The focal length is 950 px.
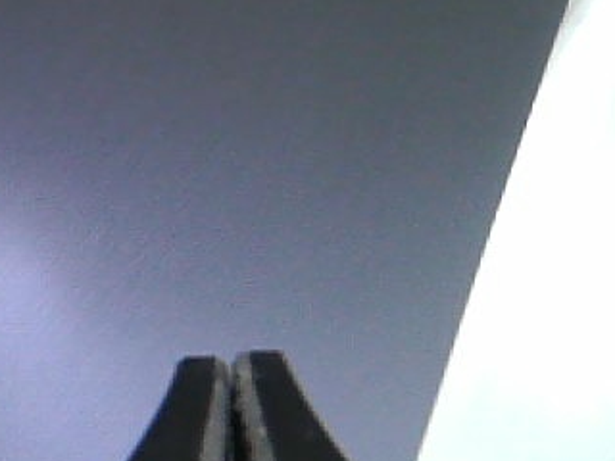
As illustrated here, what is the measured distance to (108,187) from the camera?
14.74 inches

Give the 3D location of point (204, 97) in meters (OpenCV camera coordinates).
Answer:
(-0.040, -0.053, 0.372)

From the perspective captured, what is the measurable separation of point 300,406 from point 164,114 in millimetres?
281

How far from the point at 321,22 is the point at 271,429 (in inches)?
11.71

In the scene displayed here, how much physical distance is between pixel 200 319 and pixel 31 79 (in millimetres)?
151

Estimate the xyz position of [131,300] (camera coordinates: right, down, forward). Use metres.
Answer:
(-0.077, 0.031, 0.416)

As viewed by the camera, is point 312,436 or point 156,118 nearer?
point 312,436

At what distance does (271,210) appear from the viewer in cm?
42.2

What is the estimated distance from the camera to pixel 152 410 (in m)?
0.455

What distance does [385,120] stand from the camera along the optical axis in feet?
1.383

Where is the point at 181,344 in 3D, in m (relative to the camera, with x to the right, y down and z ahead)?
(-0.057, 0.052, 0.435)

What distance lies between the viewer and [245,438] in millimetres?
95

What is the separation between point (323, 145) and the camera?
41.4 centimetres

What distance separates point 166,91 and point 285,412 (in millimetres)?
276

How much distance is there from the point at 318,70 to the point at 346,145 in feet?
0.146

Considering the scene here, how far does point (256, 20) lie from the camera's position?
0.361m

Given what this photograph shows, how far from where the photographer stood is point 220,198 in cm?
40.5

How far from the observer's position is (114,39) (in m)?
0.339

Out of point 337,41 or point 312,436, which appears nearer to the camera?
point 312,436
